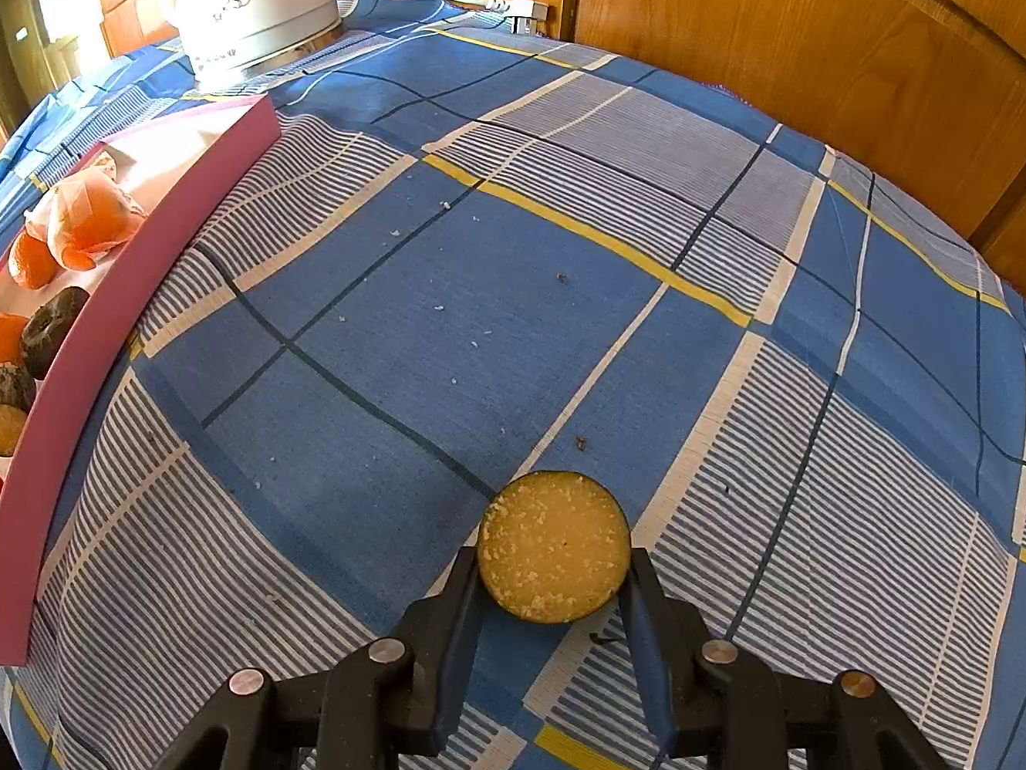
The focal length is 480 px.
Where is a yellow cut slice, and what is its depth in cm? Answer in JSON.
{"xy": [555, 560], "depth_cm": 10.3}
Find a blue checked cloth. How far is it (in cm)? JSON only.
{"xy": [531, 282], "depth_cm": 16.6}
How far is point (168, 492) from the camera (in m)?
0.11
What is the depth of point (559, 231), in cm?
17.9
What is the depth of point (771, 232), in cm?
19.3
